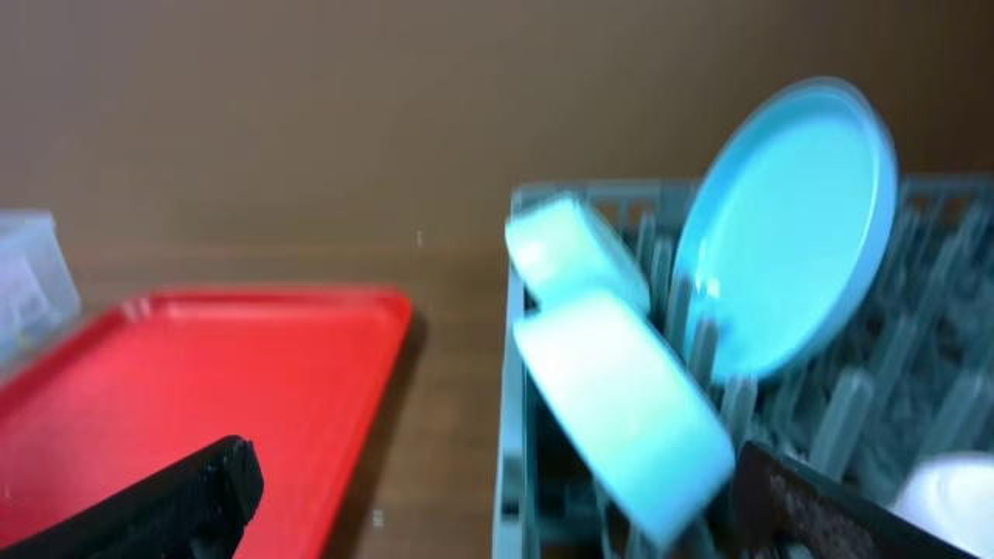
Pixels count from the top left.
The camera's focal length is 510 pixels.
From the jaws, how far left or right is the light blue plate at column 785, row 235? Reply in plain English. To line the gripper up with the light blue plate at column 785, row 235, it needs to move 18.8 centimeters to the right.
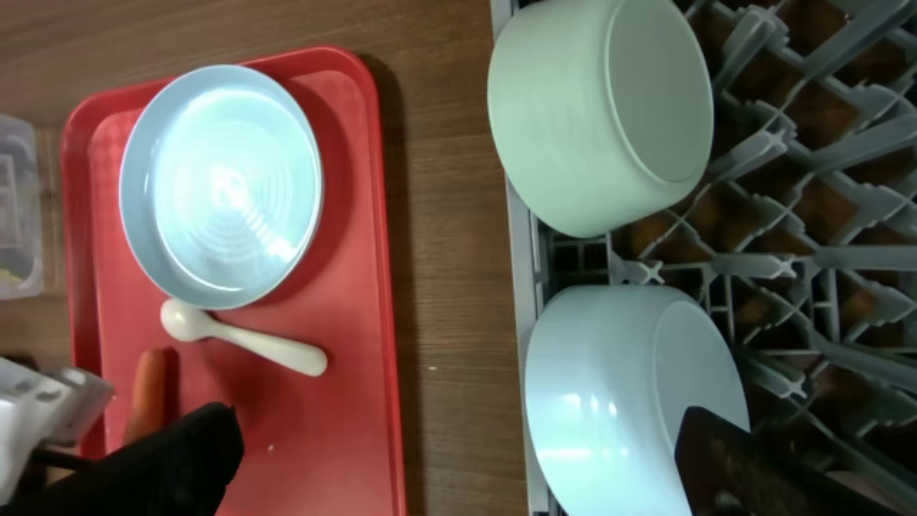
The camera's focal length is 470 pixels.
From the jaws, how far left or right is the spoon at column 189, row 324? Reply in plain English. To line the gripper up with the spoon at column 189, row 324, it needs to move 21.2 centimeters to the left.
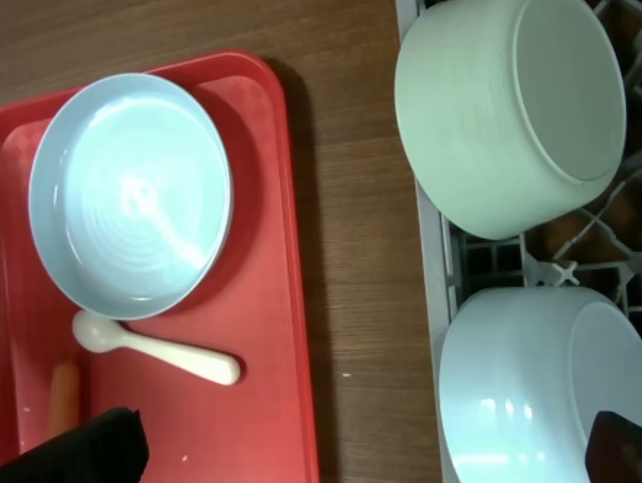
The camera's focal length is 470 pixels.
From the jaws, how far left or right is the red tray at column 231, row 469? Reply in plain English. To line the gripper up with the red tray at column 231, row 469, it needs to move 9.8 centimeters to the left.
